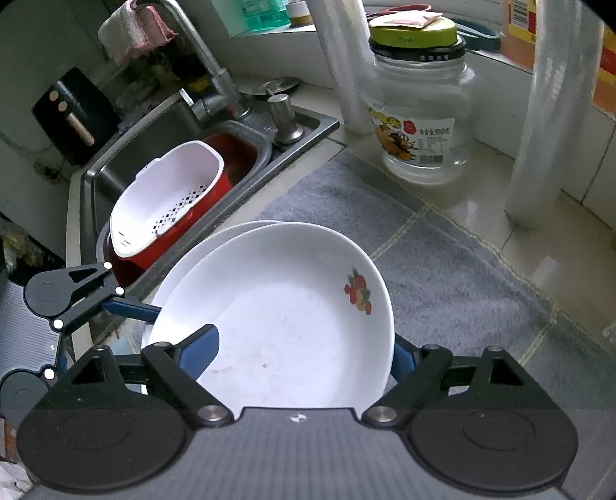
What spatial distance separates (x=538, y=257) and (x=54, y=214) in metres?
1.88

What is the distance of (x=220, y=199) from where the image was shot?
12.89 inches

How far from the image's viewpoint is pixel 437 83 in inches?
6.49

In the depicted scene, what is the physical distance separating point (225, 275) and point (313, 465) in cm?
16.7

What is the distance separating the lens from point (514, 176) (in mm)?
181

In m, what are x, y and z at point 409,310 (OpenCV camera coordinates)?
(0.079, 0.035, 0.193)

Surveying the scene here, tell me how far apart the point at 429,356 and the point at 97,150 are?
955mm

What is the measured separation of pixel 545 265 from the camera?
0.17 m

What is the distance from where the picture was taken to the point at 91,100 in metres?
0.62

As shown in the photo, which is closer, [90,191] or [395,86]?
[395,86]

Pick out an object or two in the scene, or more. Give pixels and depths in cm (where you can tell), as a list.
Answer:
- top plate (285, 319)
- grey mat (443, 269): 20.0 cm
- sink (127, 154): 66.0 cm

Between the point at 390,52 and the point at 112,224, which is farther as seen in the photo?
the point at 112,224

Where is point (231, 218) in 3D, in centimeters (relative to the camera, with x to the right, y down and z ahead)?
(-7.3, -4.6, 30.2)

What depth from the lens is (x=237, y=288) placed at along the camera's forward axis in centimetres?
19.5

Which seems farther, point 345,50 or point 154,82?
point 154,82

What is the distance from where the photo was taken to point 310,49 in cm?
34.9

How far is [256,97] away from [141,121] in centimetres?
45.1

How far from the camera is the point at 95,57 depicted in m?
0.73
